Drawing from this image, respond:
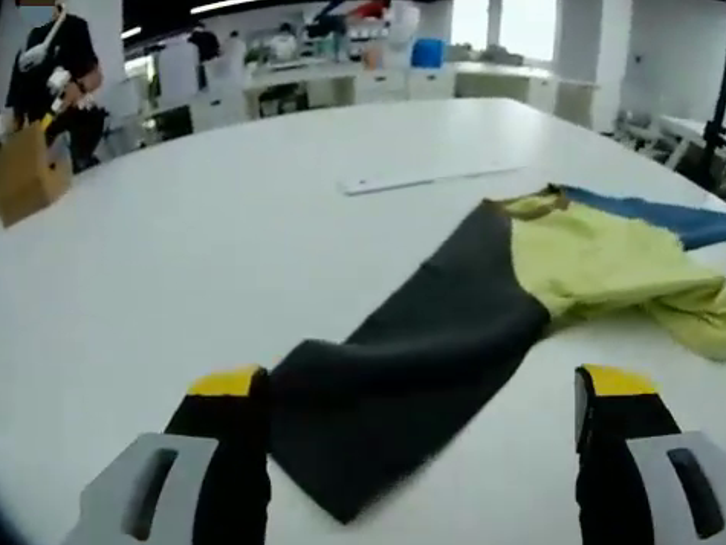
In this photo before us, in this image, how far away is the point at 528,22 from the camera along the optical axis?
358.9 centimetres

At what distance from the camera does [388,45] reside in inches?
77.48

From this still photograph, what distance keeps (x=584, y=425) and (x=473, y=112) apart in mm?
919

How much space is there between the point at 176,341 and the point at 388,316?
190mm

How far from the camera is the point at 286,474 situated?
164mm

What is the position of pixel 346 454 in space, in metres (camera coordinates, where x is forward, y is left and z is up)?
(0.169, 0.014, -0.107)

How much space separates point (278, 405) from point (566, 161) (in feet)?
2.02

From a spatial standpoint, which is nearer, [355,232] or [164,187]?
[355,232]

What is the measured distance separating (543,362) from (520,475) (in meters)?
0.09

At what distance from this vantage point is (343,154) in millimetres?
558

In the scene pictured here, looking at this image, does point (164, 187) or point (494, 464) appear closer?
point (494, 464)

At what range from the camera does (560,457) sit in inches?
5.83

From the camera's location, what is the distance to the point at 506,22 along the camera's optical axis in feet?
13.18

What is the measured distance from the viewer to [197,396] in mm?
88

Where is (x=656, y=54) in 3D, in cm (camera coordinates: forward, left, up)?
(217.9, -381.3, 286.3)

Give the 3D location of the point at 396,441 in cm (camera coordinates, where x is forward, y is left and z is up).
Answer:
(17.4, -1.6, -10.2)

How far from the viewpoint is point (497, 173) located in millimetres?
464

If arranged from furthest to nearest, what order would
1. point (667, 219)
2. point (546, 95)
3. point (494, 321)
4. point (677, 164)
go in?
1. point (546, 95)
2. point (677, 164)
3. point (667, 219)
4. point (494, 321)

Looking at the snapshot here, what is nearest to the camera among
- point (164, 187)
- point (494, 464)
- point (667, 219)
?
point (494, 464)

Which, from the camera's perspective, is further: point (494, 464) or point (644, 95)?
point (644, 95)

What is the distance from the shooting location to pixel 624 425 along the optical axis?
6.2 cm

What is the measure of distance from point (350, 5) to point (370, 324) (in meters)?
6.81

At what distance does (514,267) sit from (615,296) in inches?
4.06
